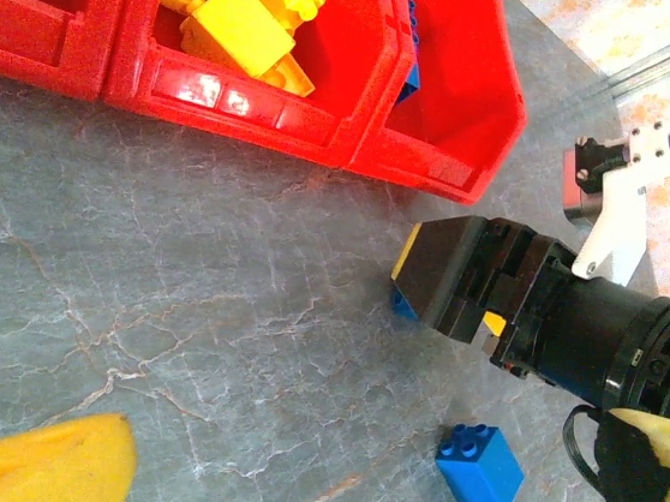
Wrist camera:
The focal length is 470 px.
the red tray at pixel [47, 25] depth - 162 mm
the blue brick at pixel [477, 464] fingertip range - 203 mm
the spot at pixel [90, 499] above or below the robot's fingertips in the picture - below
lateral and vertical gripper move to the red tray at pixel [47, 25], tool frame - left by 110 mm, then up by 75 mm
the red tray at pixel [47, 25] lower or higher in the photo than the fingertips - higher
